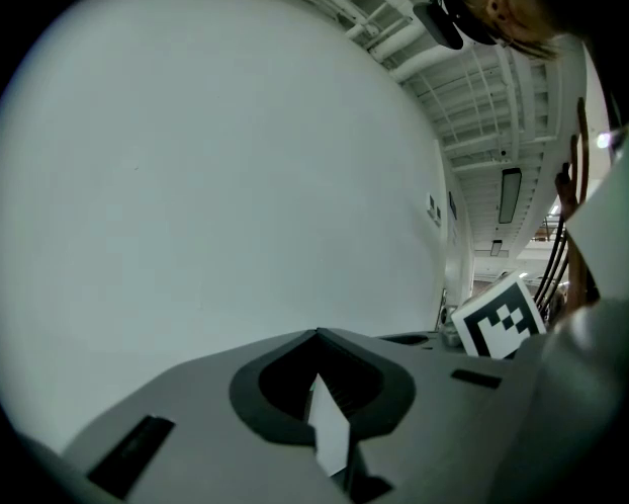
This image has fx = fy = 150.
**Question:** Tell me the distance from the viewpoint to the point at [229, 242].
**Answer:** 17.5 cm.

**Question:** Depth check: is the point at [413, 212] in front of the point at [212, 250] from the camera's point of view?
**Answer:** No.

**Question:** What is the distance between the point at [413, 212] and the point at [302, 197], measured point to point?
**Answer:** 41.7 cm.

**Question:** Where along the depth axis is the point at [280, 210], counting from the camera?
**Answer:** 21.1 cm.

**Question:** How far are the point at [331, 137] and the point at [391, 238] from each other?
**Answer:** 27.8 cm.

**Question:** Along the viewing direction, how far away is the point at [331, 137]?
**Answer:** 26.2 cm.

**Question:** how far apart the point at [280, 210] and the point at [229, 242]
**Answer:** 8.3 cm.

